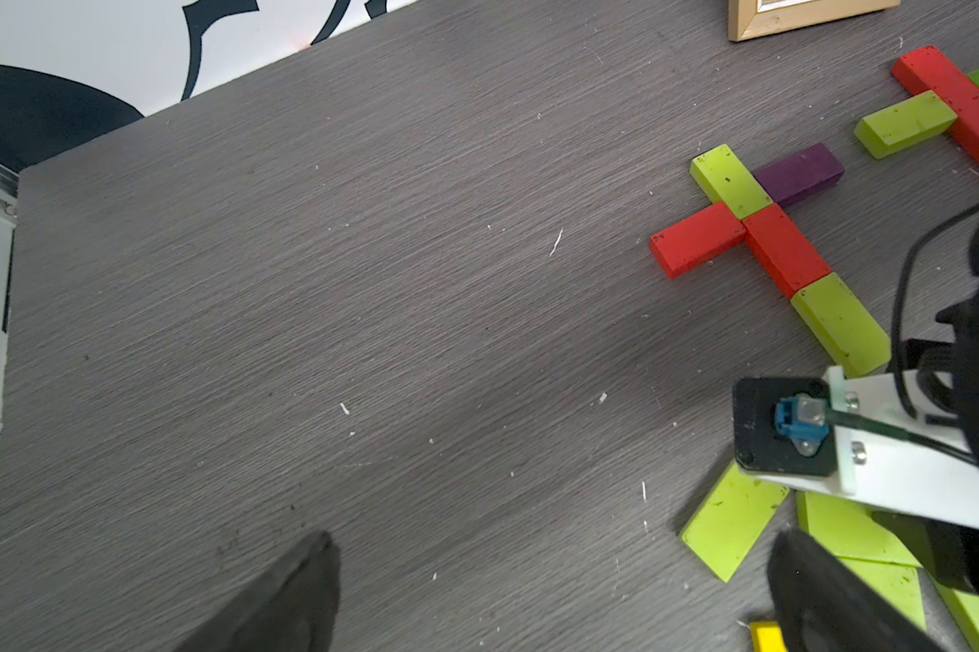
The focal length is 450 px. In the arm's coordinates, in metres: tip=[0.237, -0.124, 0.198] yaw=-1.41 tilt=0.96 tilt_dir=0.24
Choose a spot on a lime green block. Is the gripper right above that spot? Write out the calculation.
Lime green block: at (721, 174)
Spot straight below the gripper: (585, 559)
Gap right in the image ≈ 0.110 m
Gap up in the image ≈ 0.234 m
Image right, in the arm's axes = (cos(yaw), sin(yaw)) = (cos(-1.41), sin(-1.41)) = (0.160, -0.987)
Image up, in the arm's axes = (-sin(yaw), cos(yaw)) = (0.987, 0.160)
Move = gap right × image right + gap up × image up = 0.110 × (0.160, -0.987) + 0.234 × (0.987, 0.160) = (0.249, -0.071) m
Goal = tip + move = (0.237, -0.124) + (0.249, -0.071) = (0.486, -0.195) m
Distance to move = √(0.249² + (-0.071)²) = 0.259 m
Lined up (within 0.02 m)? 0.259 ≥ 0.02, so no
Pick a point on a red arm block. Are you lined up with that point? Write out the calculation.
Red arm block: at (785, 253)
Spot straight below the gripper: (585, 559)
Gap right in the image ≈ 0.140 m
Gap up in the image ≈ 0.169 m
Image right, in the arm's axes = (cos(yaw), sin(yaw)) = (cos(-1.41), sin(-1.41)) = (0.160, -0.987)
Image up, in the arm's axes = (-sin(yaw), cos(yaw)) = (0.987, 0.160)
Move = gap right × image right + gap up × image up = 0.140 × (0.160, -0.987) + 0.169 × (0.987, 0.160) = (0.189, -0.111) m
Goal = tip + move = (0.237, -0.124) + (0.189, -0.111) = (0.426, -0.235) m
Distance to move = √(0.189² + (-0.111)²) = 0.219 m
Lined up (within 0.02 m)? 0.219 ≥ 0.02, so no
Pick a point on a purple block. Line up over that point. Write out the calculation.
Purple block: at (802, 174)
Spot straight below the gripper: (585, 559)
Gap right in the image ≈ 0.166 m
Gap up in the image ≈ 0.230 m
Image right, in the arm's axes = (cos(yaw), sin(yaw)) = (cos(-1.41), sin(-1.41)) = (0.160, -0.987)
Image up, in the arm's axes = (-sin(yaw), cos(yaw)) = (0.987, 0.160)
Move = gap right × image right + gap up × image up = 0.166 × (0.160, -0.987) + 0.230 × (0.987, 0.160) = (0.254, -0.127) m
Goal = tip + move = (0.237, -0.124) + (0.254, -0.127) = (0.491, -0.251) m
Distance to move = √(0.254² + (-0.127)²) = 0.284 m
Lined up already (within 0.02 m)? 0.284 ≥ 0.02, so no
